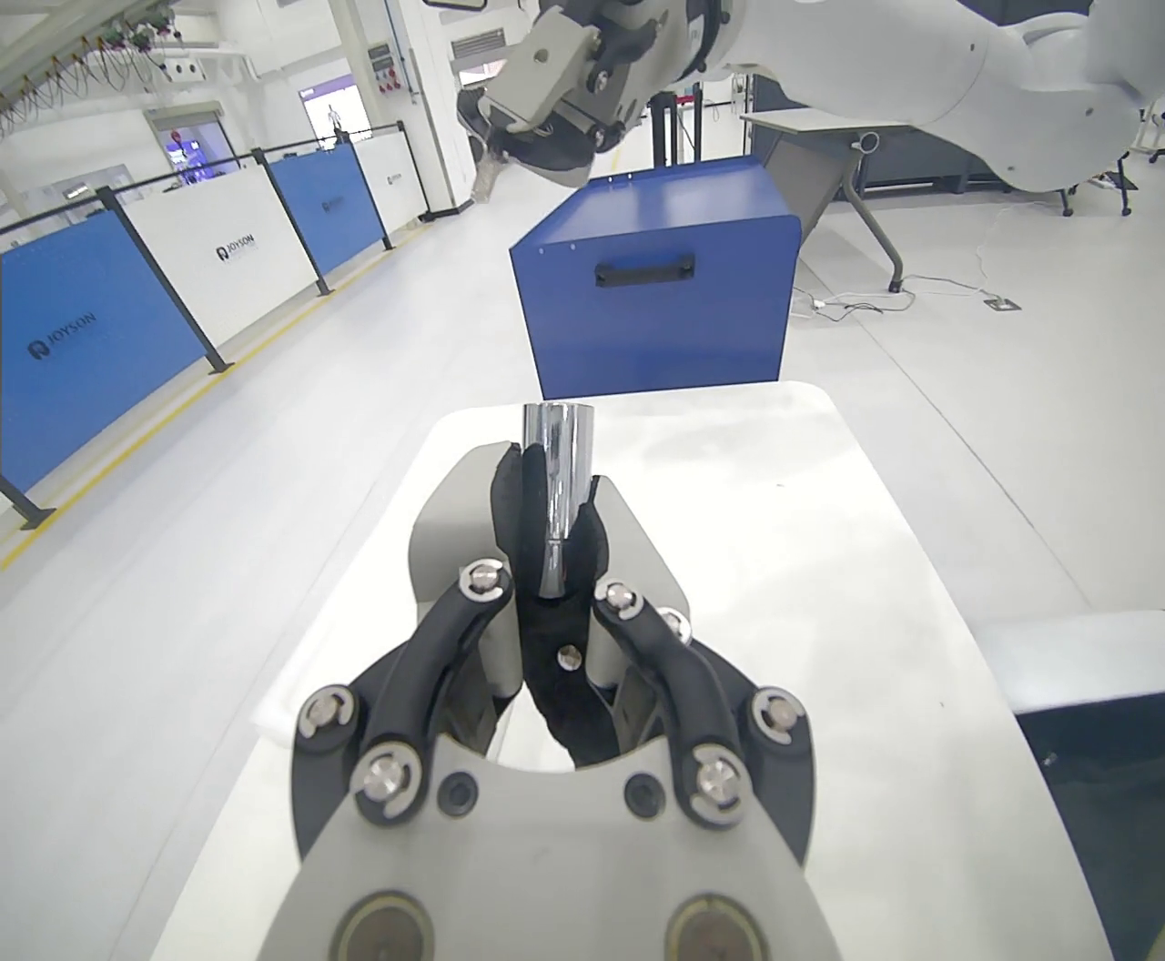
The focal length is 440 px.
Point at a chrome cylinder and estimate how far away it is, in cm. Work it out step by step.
Position in the image: (560, 429)
Opposite edges: (552, 597), (559, 403)
Size in the image = √((559 − 552)² + (597 − 403)²) = 194 px
Real size ≈ 5.3 cm
Depth = focal length × real size / size in the image = 440 × 5.3 / 194 = 12.0 cm
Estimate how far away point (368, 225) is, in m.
4.491
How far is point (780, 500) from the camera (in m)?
0.473
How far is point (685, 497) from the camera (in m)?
0.504
